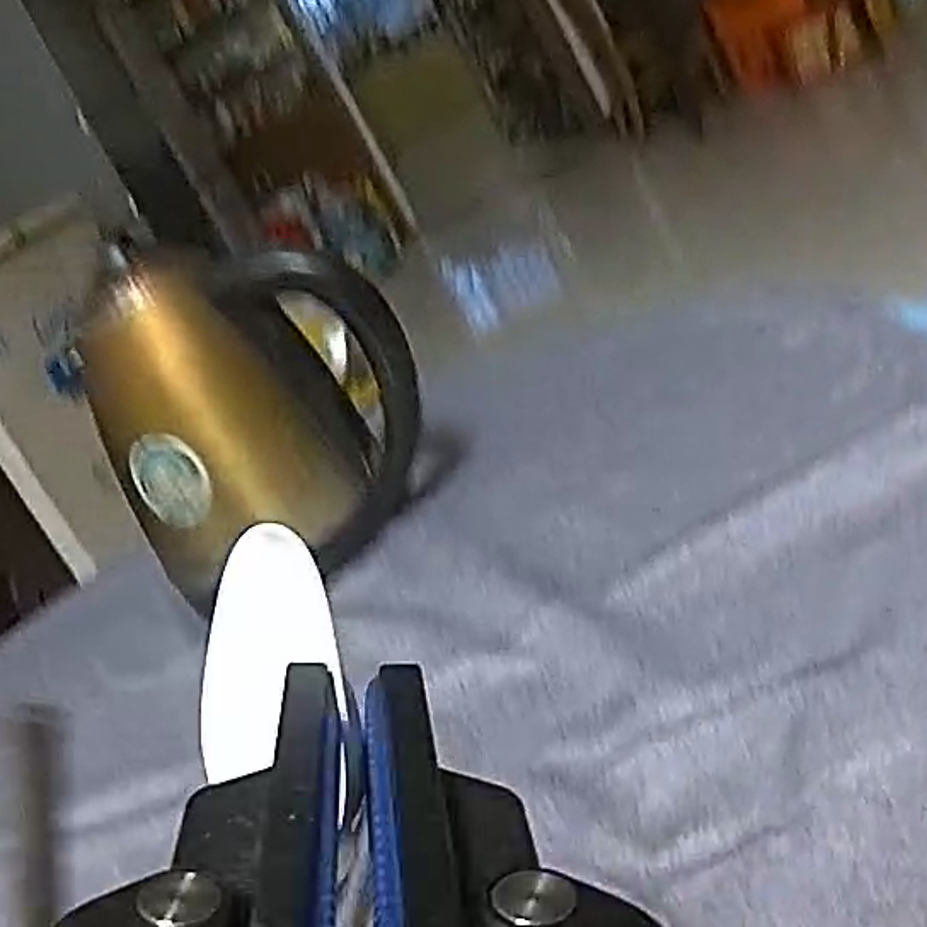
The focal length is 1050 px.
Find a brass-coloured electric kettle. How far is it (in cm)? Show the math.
Pixel: (220, 411)
Edges: (104, 446), (412, 351)
Apparent size = sqrt((412 - 104)^2 + (446 - 351)^2) = 322 px
Real size ≈ 19.4 cm
Depth = focal length * real size / apparent size = 1050 * 19.4 / 322 = 63.3 cm
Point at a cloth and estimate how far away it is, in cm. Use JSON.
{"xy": [817, 634], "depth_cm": 35.8}
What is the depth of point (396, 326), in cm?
58.9
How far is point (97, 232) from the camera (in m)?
2.814
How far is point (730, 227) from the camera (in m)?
2.677
